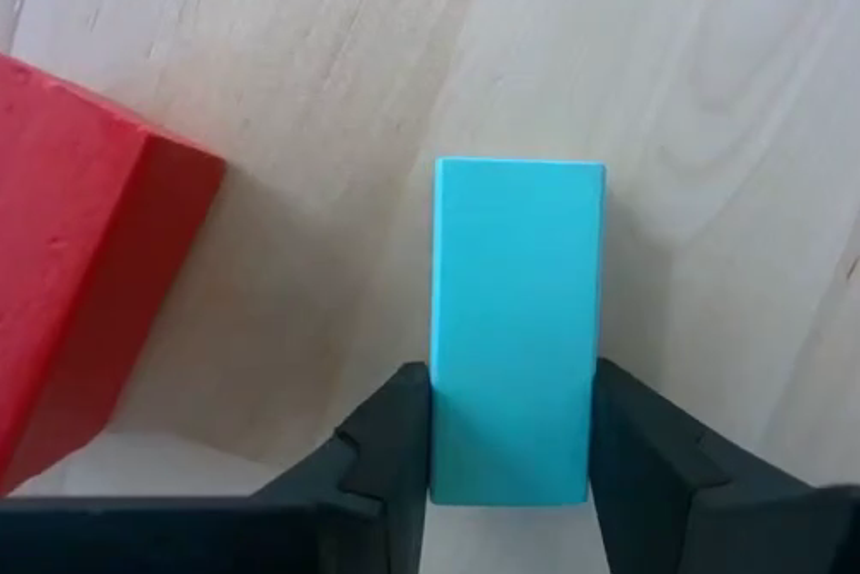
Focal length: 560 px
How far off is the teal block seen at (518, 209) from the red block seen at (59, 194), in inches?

2.7 inches

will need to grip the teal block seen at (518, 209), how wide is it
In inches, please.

1.1 inches

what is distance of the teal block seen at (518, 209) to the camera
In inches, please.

3.6 inches

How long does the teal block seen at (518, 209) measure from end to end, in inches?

2.2 inches

